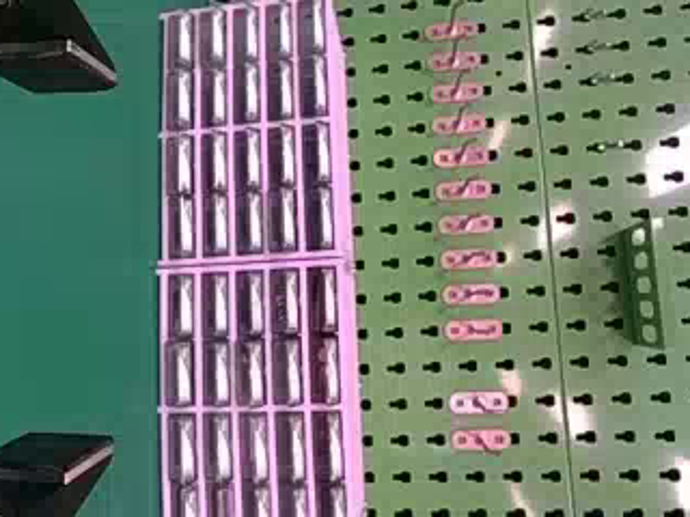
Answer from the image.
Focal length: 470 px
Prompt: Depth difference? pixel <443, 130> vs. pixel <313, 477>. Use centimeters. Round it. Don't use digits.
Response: nineteen centimetres

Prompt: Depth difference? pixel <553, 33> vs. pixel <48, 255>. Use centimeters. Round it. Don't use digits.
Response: twenty-nine centimetres

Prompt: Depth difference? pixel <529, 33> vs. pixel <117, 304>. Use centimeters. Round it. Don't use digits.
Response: twenty-one centimetres

